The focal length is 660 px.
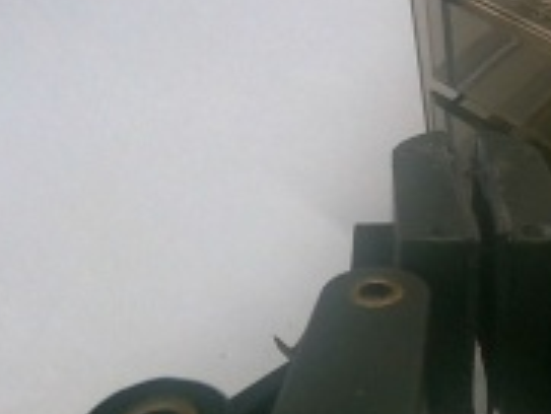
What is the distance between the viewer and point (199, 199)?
25.1 centimetres

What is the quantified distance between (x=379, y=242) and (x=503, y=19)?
0.062m

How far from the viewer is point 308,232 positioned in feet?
0.757

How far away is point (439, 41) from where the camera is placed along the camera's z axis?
0.484 ft

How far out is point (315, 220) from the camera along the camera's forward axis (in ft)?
0.764

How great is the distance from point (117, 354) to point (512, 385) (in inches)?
6.54

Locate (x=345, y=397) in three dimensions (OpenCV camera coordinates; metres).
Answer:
(0.006, 0.017, 0.059)

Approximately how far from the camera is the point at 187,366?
0.215 metres

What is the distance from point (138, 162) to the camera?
269 millimetres

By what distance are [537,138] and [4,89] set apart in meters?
0.246

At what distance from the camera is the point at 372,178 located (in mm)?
236

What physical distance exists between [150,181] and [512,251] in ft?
0.664

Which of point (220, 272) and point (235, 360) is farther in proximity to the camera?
point (220, 272)

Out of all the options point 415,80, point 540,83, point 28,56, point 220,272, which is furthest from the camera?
point 28,56

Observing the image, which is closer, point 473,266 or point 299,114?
point 473,266

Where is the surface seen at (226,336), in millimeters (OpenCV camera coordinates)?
(-14, 41, 217)

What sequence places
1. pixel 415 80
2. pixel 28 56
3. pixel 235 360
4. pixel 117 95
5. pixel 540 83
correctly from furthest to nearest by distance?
pixel 28 56 → pixel 117 95 → pixel 415 80 → pixel 235 360 → pixel 540 83

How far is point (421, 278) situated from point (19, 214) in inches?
8.64

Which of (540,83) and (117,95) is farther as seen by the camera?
(117,95)

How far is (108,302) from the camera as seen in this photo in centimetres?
23.6

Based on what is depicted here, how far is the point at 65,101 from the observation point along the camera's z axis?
300 mm

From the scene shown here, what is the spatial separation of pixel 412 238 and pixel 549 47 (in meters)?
0.066

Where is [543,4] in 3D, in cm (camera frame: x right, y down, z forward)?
(5.4, -4.1, 12.5)
